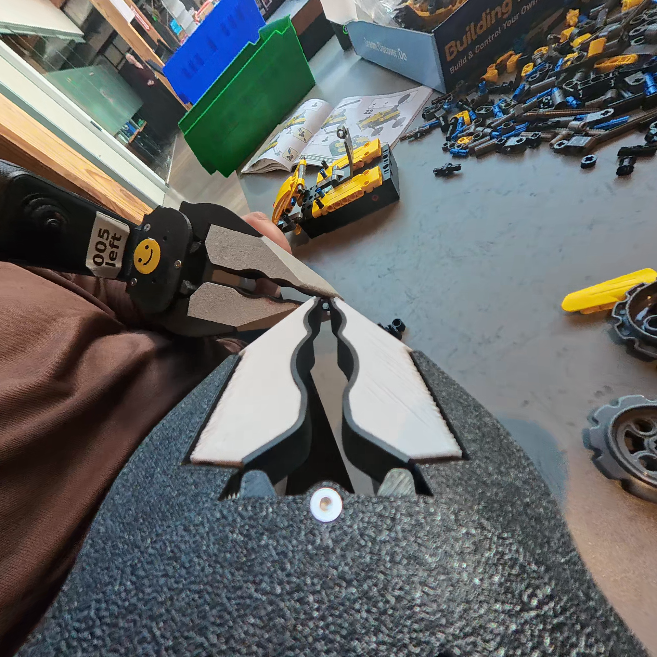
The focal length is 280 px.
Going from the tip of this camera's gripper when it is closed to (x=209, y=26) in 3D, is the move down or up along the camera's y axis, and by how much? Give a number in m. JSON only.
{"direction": "up", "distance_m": 0.712}

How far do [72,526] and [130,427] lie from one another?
0.07 meters

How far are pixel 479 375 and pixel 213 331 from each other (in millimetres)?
164

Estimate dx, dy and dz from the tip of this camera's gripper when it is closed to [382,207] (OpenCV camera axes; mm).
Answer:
(54, -105, 119)

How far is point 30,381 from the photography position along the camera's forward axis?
192 mm

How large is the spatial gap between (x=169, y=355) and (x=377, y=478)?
273 millimetres

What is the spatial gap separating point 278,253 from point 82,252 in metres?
0.12

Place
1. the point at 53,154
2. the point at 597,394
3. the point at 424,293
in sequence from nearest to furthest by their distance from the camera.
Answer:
the point at 597,394 < the point at 424,293 < the point at 53,154

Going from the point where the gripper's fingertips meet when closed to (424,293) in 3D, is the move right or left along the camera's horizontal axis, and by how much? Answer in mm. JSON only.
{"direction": "right", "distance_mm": 71}

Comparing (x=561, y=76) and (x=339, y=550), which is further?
(x=561, y=76)

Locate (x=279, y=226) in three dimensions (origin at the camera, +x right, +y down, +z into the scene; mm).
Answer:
(-54, -112, 301)

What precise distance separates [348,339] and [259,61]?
25.07 inches

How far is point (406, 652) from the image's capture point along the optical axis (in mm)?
36

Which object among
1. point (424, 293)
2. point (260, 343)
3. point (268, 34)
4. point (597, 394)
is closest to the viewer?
point (260, 343)

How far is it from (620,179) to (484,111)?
0.13 metres

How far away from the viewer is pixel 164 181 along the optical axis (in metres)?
4.47

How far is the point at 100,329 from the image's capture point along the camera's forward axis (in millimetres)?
259

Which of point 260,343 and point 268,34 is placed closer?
point 260,343

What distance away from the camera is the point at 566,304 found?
0.473ft

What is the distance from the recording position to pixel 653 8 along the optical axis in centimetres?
20.0

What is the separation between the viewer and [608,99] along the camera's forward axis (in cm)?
18.7

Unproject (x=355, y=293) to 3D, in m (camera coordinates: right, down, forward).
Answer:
(0.023, -0.030, 0.241)

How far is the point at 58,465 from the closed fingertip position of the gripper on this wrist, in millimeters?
215

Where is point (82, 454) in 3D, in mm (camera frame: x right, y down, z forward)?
(-178, 92, 199)

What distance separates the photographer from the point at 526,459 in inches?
2.57

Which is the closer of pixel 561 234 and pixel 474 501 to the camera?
pixel 474 501

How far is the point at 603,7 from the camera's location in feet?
0.74
